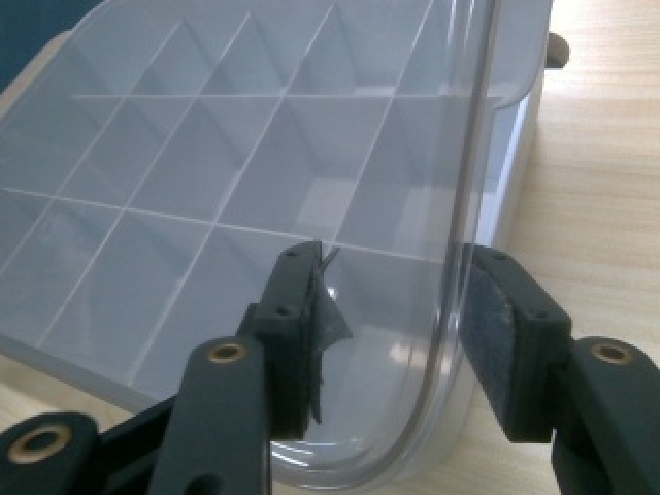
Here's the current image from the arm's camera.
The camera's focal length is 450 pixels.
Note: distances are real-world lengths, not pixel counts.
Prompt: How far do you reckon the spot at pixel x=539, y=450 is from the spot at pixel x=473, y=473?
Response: Approximately 1.1 inches.

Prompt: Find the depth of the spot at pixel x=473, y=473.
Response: Its depth is about 6.8 inches.

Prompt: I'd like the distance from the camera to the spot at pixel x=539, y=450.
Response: 6.7 inches.

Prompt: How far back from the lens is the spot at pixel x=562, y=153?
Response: The spot at pixel x=562, y=153 sits about 9.0 inches away.

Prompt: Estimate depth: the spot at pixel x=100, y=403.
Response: 10.0 inches, roughly.

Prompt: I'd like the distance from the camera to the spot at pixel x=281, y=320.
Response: It's about 3.0 inches away.

